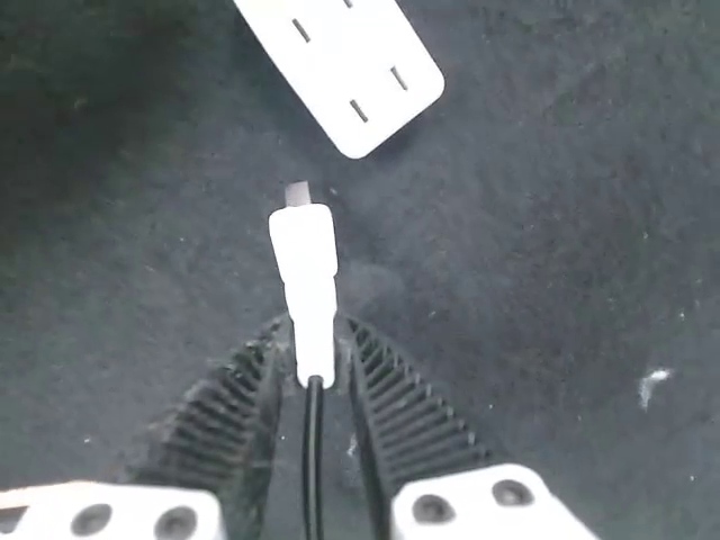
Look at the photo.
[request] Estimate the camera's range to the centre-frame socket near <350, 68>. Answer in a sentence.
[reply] The z-distance from the camera to the centre-frame socket near <350, 68> is 12.4 cm.
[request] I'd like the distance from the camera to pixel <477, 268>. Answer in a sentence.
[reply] In camera coordinates, pixel <477, 268> has a depth of 15.8 cm.
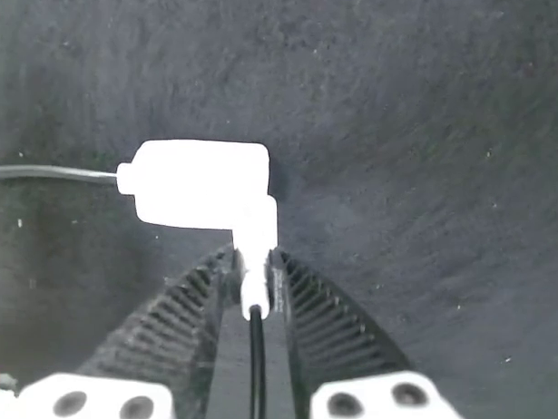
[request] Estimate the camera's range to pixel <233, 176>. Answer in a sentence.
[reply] The z-distance from the camera to pixel <233, 176> is 14.4 cm.
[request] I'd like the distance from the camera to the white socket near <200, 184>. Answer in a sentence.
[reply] In camera coordinates, the white socket near <200, 184> has a depth of 14.6 cm.
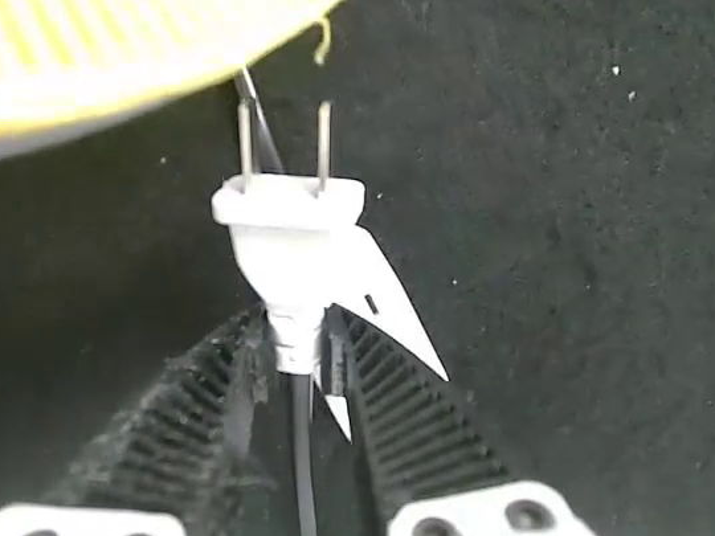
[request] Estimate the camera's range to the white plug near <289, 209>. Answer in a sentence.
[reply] The z-distance from the camera to the white plug near <289, 209> is 10.5 cm.
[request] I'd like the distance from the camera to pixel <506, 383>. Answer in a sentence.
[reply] In camera coordinates, pixel <506, 383> has a depth of 17.9 cm.
